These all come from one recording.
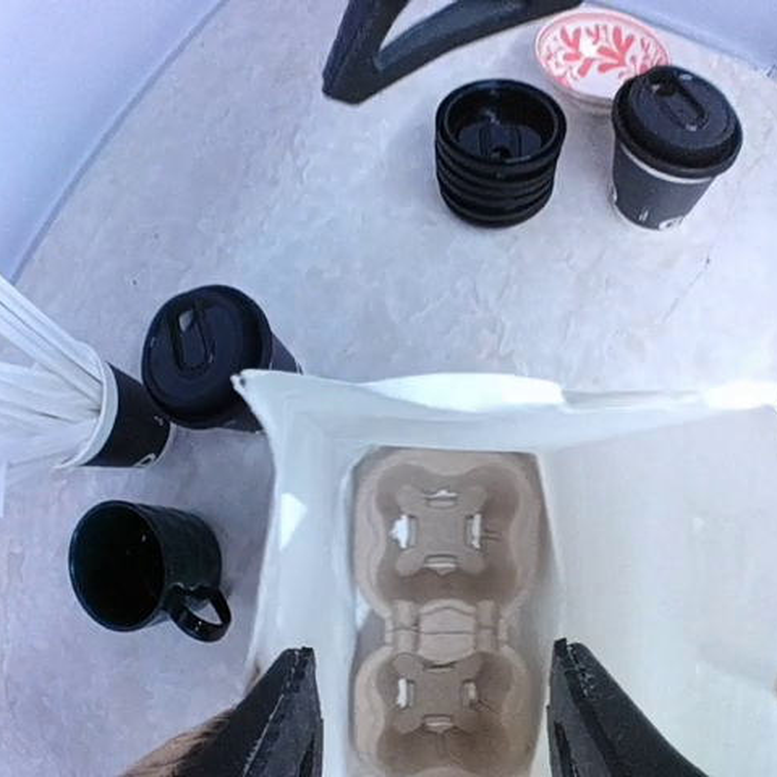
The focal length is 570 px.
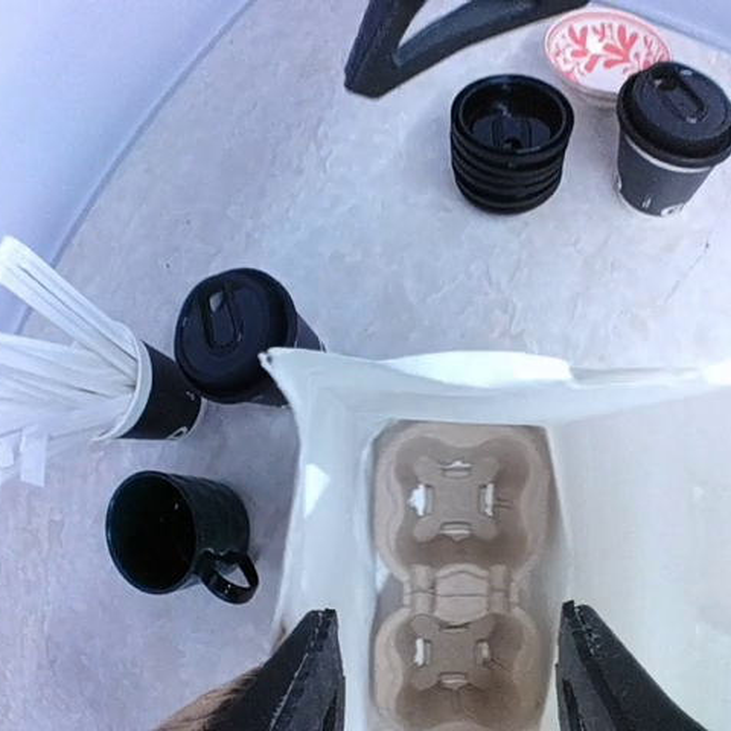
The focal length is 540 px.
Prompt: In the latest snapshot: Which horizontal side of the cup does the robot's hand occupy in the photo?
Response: Right

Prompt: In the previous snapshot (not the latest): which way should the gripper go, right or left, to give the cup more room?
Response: Right

